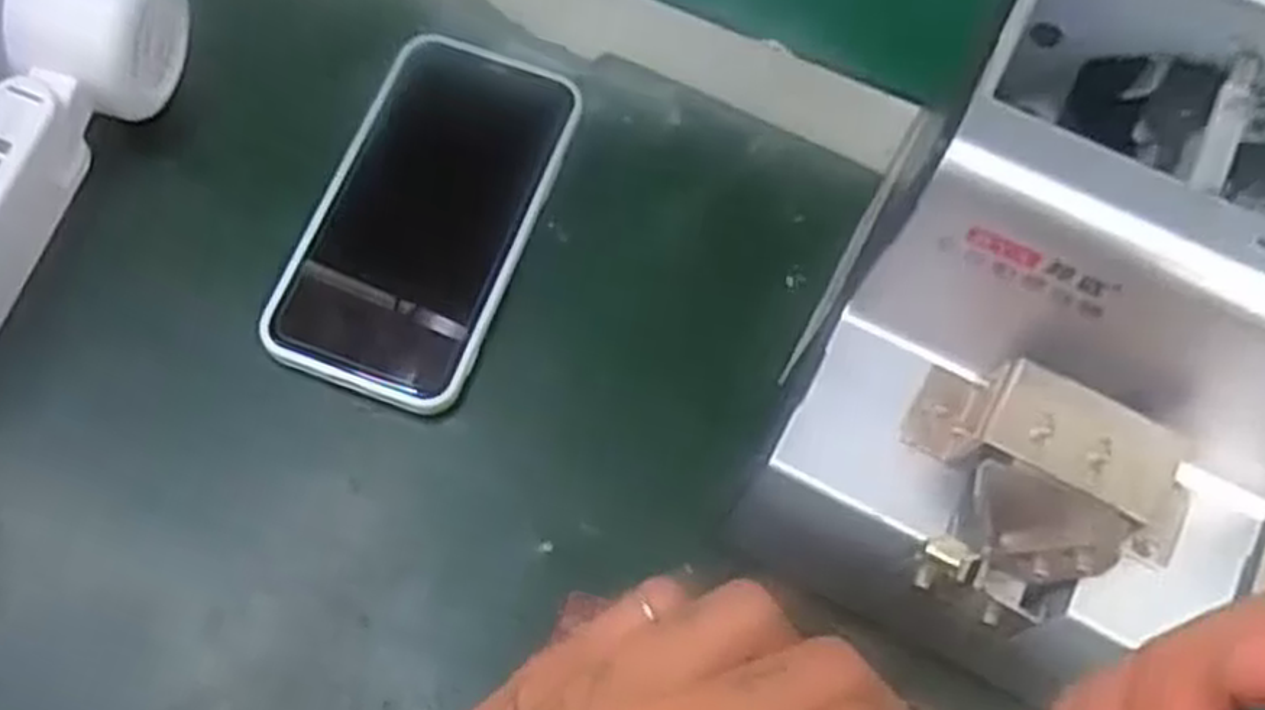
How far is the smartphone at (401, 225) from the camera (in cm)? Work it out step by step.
Edges: (495, 52), (346, 388)
Real size across the view ≈ 13.2 cm
Apparent size = √((495 - 346)² + (388 - 52)²) = 368 px
Focal length ≈ 1060 px
Depth = focal length × real size / apparent size = 1060 × 13.2 / 368 = 38.0 cm
